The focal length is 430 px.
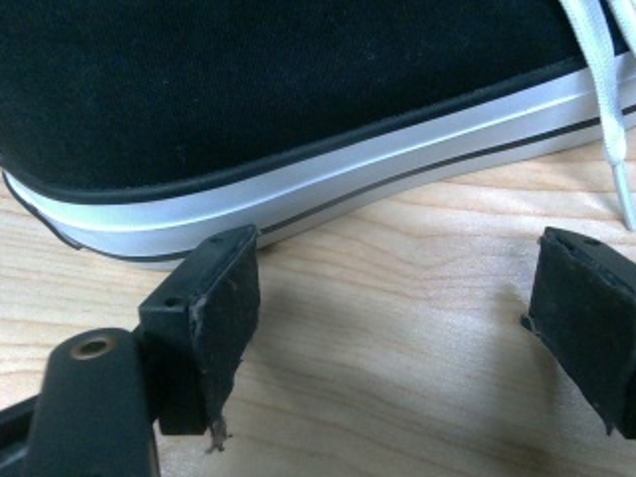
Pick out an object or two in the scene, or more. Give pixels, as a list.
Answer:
- white lace (607, 128)

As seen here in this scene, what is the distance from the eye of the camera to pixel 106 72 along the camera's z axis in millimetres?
73

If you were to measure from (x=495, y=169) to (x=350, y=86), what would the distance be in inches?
2.40

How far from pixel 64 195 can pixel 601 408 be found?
0.11m

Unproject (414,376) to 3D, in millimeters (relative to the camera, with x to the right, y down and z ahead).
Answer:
(22, 32, 98)

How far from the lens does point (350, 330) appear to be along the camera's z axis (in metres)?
0.10

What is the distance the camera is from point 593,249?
0.248 ft

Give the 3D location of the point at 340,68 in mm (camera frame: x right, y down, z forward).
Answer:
(5, -32, 82)

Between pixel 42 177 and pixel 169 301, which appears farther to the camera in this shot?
pixel 42 177

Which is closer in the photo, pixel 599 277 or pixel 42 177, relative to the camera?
pixel 599 277

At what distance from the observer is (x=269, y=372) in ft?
0.33

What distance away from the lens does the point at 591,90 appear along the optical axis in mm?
103

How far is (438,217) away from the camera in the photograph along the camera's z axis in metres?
0.12

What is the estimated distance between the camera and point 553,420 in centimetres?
9.1

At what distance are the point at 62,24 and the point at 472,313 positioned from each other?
99 millimetres

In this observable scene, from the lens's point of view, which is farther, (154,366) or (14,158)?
(14,158)

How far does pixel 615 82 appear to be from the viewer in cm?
9.8

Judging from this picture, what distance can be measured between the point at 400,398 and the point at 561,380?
3.8cm
